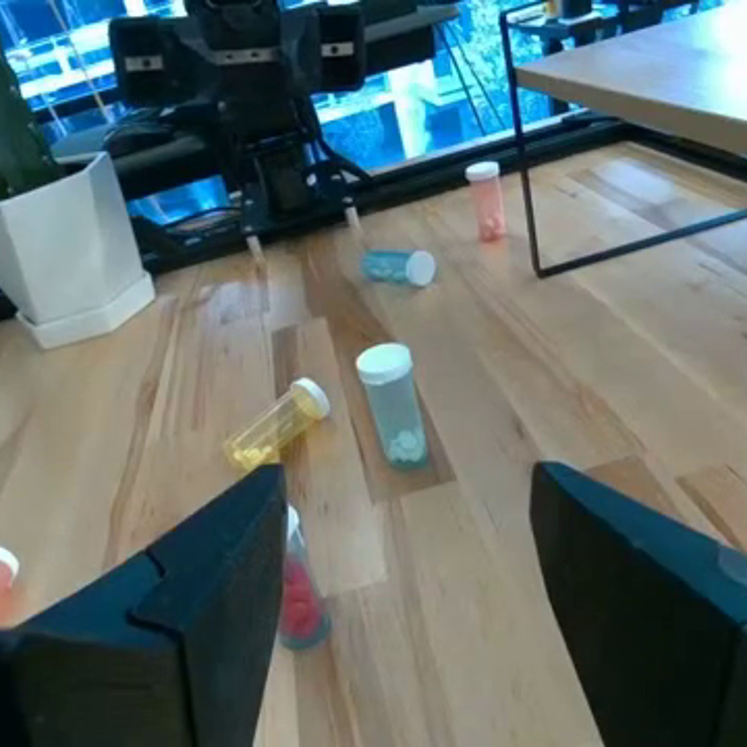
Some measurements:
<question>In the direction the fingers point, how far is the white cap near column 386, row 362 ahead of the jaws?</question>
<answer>20.6 cm</answer>
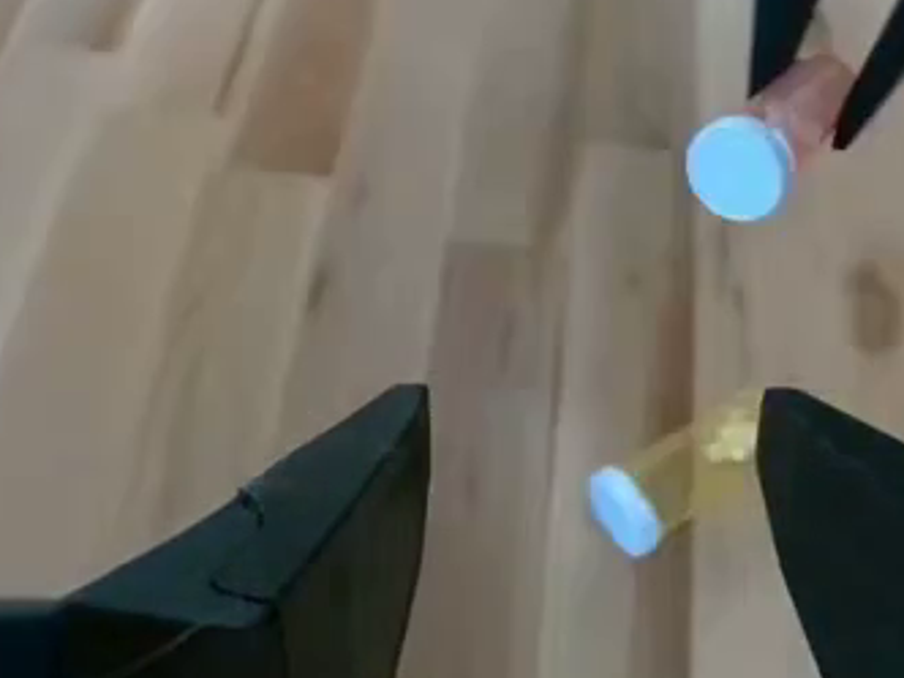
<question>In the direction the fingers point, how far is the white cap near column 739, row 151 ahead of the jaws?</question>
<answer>13.4 cm</answer>
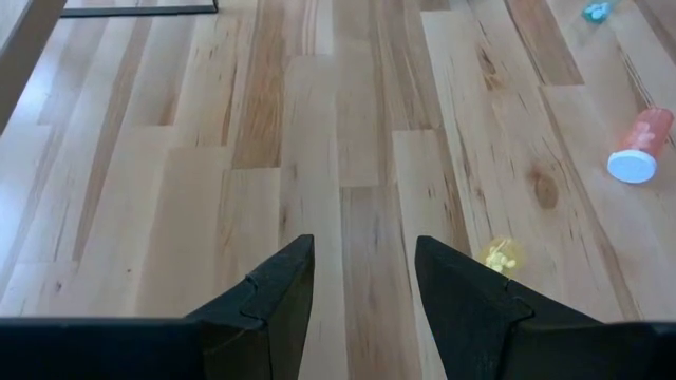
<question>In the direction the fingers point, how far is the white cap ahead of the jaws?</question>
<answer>14.0 cm</answer>
